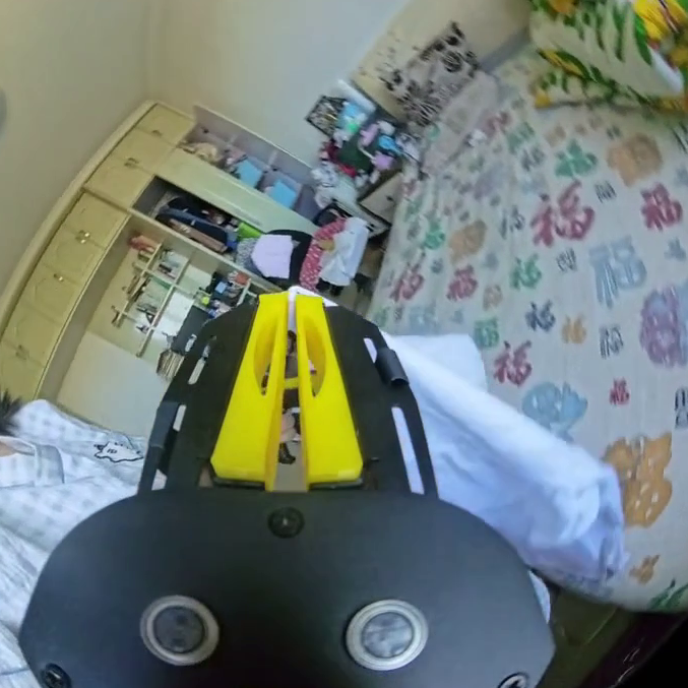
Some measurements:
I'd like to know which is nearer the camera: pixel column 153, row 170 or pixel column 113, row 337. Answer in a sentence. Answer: Measured from the camera, the closer of pixel column 153, row 170 and pixel column 113, row 337 is pixel column 153, row 170.
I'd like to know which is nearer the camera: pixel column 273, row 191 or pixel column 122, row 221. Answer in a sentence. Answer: Measured from the camera, the closer of pixel column 273, row 191 and pixel column 122, row 221 is pixel column 122, row 221.
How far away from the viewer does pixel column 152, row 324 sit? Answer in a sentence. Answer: The distance between the lens and pixel column 152, row 324 is 7.7 ft.
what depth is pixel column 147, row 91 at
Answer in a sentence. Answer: Along the camera's viewing axis, pixel column 147, row 91 is 5.5 ft out.
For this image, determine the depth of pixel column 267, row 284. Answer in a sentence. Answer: In this image, the depth of pixel column 267, row 284 is roughly 8.2 ft.
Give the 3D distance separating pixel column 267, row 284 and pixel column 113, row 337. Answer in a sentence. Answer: Taking depth into account, pixel column 267, row 284 and pixel column 113, row 337 are 5.6 ft apart.
